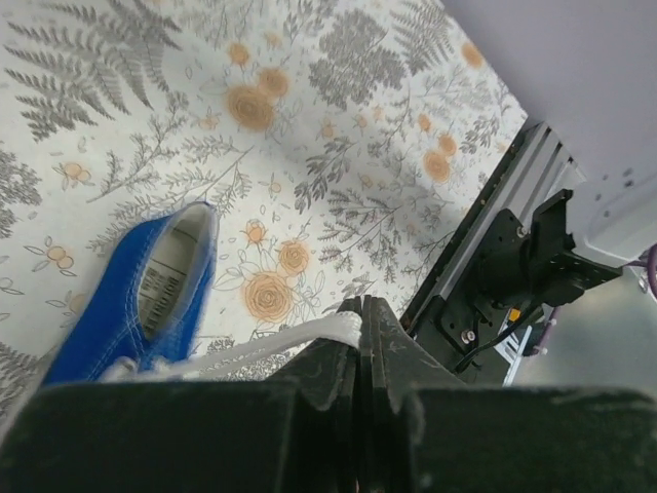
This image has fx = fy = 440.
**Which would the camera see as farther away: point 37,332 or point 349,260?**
point 349,260

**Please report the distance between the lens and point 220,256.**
35.6 centimetres

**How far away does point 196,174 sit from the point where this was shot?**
36.7 centimetres

